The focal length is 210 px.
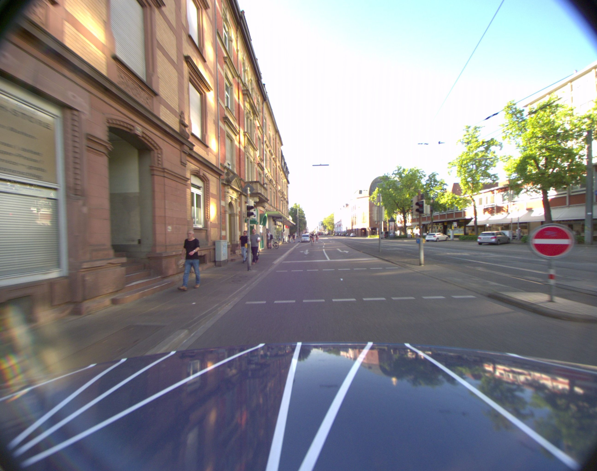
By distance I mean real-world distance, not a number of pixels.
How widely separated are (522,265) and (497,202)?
31.1 meters

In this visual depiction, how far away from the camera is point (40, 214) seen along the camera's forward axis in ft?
12.1

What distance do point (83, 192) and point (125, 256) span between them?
270cm

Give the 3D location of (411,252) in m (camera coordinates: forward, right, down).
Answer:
(16.68, 8.92, 1.14)

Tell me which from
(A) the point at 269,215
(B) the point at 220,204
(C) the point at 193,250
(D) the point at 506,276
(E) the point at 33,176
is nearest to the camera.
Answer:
(E) the point at 33,176

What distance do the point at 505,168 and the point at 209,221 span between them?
114 ft

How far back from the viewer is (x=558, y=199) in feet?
79.8

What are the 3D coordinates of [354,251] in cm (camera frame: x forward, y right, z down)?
(1928, 501, 125)

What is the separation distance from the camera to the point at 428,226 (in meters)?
56.8

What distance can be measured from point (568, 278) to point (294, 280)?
363 inches

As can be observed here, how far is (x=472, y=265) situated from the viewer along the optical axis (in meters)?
9.70

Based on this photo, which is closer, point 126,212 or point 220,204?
point 126,212

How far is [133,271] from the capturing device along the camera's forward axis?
588cm

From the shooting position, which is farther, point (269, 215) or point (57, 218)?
point (269, 215)

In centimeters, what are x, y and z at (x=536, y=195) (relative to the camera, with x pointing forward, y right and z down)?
(2306, 2609, -467)

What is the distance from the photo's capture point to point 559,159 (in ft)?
60.4

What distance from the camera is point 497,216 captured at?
32.3 m

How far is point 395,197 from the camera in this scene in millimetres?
47970

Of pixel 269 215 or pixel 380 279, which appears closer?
pixel 380 279

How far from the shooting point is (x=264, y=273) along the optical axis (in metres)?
9.56

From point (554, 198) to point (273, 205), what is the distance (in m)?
33.5

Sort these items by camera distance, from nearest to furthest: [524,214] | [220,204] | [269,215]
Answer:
1. [220,204]
2. [269,215]
3. [524,214]

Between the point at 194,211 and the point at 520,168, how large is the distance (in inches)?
1172
